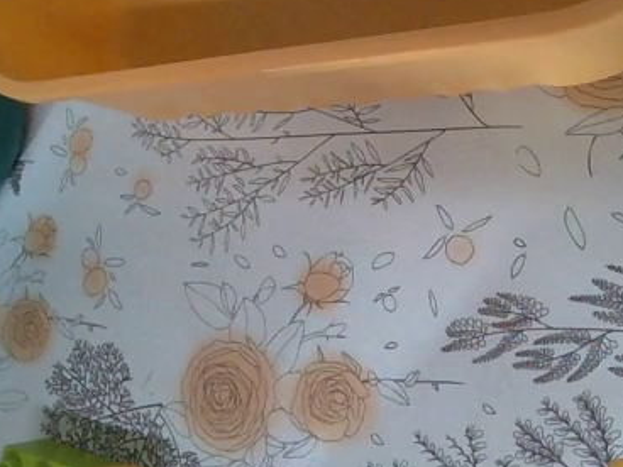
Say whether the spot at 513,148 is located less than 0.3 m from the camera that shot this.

yes

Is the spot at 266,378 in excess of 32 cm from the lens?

no

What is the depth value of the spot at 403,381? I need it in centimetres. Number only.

20.5

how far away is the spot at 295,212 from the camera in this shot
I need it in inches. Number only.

9.2

